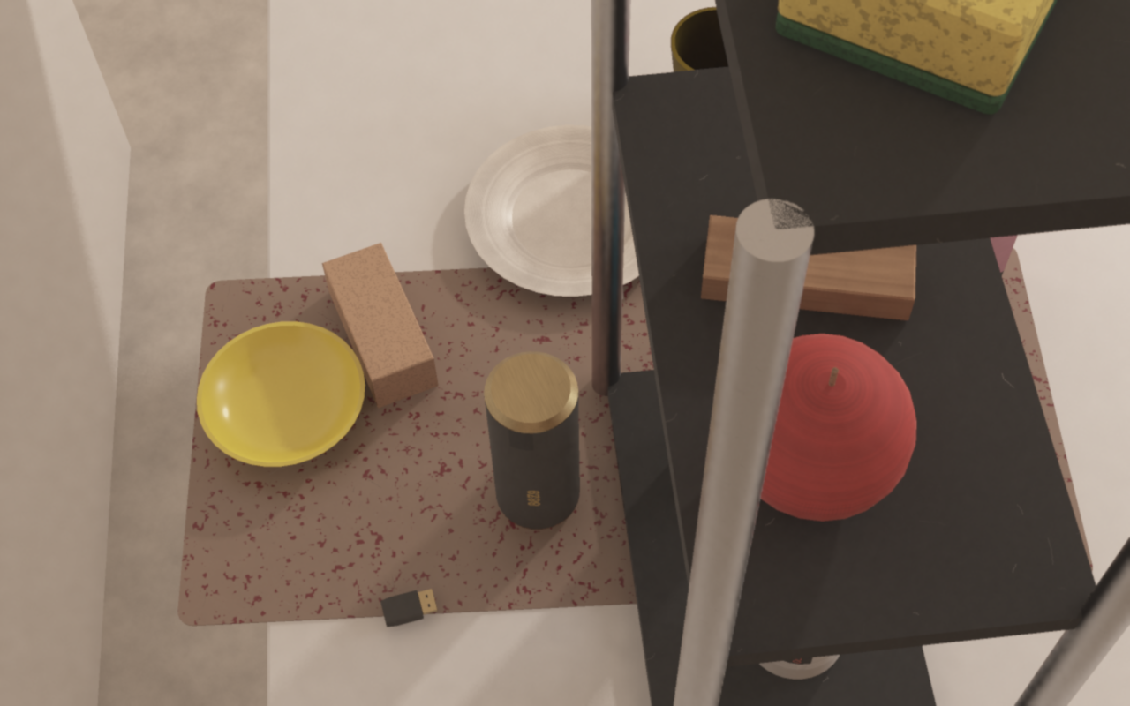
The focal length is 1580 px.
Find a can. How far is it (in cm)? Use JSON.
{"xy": [534, 439], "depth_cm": 88.0}
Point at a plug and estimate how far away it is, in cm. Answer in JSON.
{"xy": [408, 607], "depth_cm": 95.1}
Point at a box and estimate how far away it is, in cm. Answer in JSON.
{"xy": [380, 325], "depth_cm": 102.4}
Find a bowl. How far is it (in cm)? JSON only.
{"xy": [281, 394], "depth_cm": 103.5}
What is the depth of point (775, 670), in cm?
91.6
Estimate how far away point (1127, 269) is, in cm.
108.3
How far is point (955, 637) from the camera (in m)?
0.635
